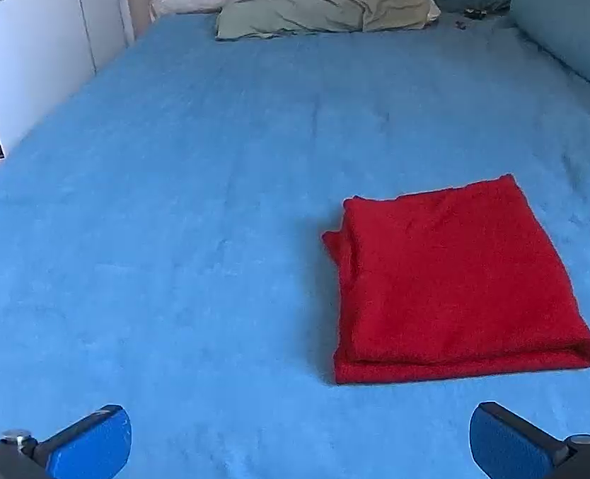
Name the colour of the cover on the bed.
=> The cover on the bed is blue.
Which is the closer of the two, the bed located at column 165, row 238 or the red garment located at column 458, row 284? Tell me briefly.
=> Should be the red garment.
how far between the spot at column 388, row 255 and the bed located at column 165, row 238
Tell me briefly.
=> About 25.8 cm apart.
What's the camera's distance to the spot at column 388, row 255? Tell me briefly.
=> I'd estimate 50.3 cm.
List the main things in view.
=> A folded red cloth, a bed with a blue cover, a crumpled pale green fabric item at the far end, and two gripper fingers are in view.
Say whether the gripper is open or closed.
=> The gripper is open.
